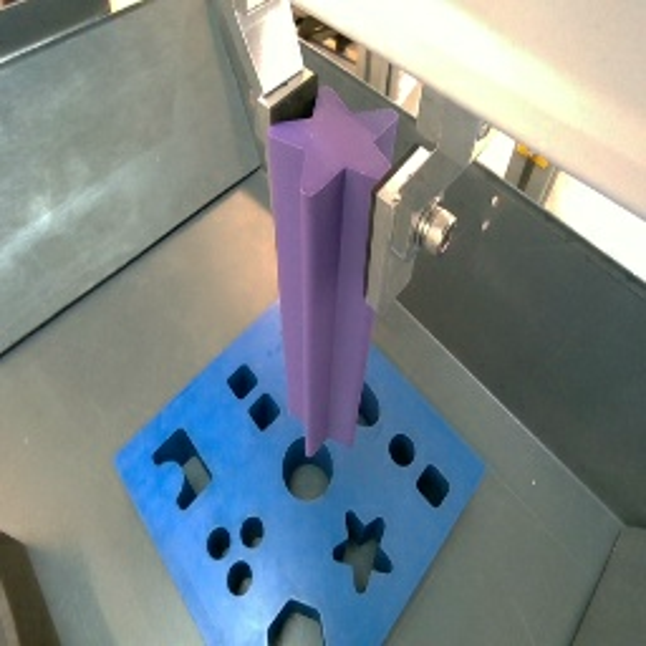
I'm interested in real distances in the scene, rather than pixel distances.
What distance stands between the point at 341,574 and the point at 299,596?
0.112ft

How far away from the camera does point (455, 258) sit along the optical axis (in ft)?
1.296

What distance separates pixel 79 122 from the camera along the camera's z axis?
43.7 centimetres

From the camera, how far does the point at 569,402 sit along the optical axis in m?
0.359

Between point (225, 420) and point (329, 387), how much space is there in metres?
0.191

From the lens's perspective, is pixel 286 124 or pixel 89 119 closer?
pixel 286 124

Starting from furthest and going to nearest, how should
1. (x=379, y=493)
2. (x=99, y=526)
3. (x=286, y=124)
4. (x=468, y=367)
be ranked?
1. (x=468, y=367)
2. (x=99, y=526)
3. (x=379, y=493)
4. (x=286, y=124)

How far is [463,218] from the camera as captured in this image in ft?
1.216

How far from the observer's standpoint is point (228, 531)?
0.309 meters

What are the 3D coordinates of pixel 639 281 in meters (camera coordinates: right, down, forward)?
(0.235, -0.023, 0.283)

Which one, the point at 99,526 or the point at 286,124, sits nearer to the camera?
the point at 286,124

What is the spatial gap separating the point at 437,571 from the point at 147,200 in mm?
456

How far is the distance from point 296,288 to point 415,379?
0.987ft

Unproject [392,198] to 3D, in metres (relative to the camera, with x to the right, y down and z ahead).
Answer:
(0.021, -0.026, 0.108)

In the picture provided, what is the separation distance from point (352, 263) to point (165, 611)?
0.306 meters

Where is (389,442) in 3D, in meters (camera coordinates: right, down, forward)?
(0.065, 0.080, 0.347)

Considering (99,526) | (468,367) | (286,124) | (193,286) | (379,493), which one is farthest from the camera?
(193,286)

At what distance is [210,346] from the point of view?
0.444m

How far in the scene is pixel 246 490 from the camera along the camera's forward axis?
0.323 m

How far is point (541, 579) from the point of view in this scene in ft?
1.119

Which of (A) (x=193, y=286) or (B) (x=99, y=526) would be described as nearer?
(B) (x=99, y=526)

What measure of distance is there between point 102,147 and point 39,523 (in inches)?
12.16

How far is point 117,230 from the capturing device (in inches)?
19.16
